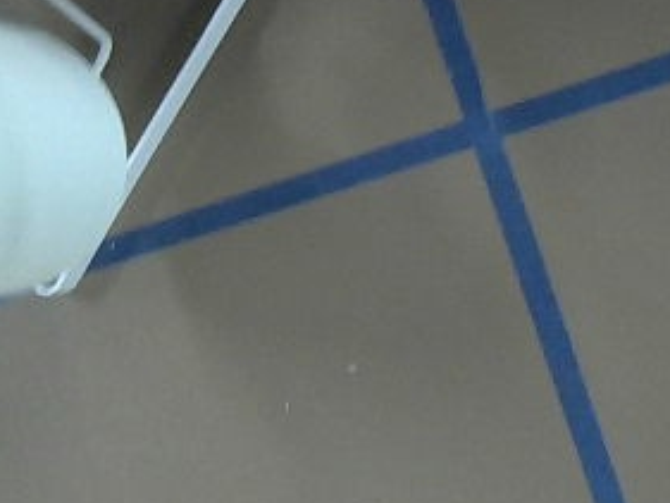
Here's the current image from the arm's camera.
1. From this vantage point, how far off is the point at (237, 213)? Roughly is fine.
38 centimetres.
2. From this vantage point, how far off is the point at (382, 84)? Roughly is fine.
37 centimetres.
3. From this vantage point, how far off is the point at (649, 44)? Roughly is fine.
36 centimetres.
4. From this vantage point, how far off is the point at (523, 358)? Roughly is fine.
37 centimetres.
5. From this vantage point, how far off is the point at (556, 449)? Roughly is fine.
36 centimetres.
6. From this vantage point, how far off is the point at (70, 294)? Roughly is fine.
39 centimetres.
